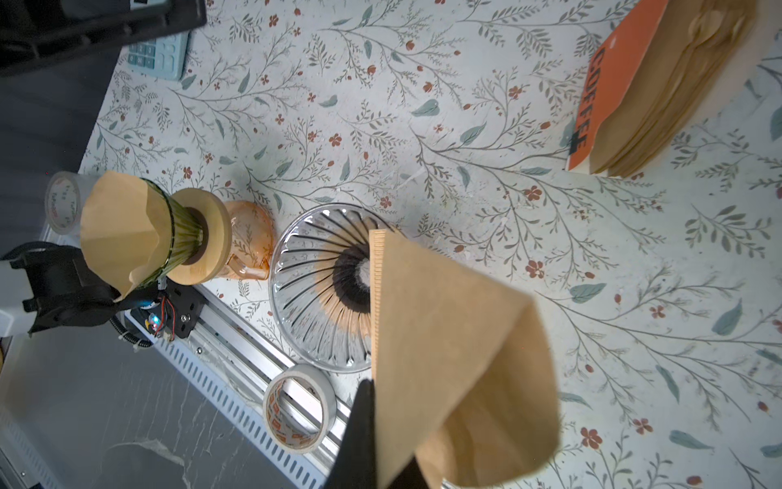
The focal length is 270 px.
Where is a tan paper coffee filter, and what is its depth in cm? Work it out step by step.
Location: (126, 221)
Endpoints: (91, 193), (157, 269)
Span in the image = sqrt((157 - 91)^2 + (269 - 193)^2) = 101 px
True span ≈ 9.3 cm
Distance = focal length * true span / span in the image = 270 * 9.3 / 101 = 24.9 cm
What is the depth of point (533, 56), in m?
0.297
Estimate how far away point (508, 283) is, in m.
0.299
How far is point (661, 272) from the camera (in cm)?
26.1
